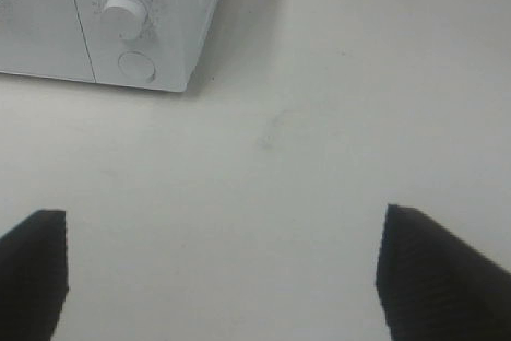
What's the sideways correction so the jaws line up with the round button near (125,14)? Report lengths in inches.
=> 2.9 in left to line up with the round button near (125,14).
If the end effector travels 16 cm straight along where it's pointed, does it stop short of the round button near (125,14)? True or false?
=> true
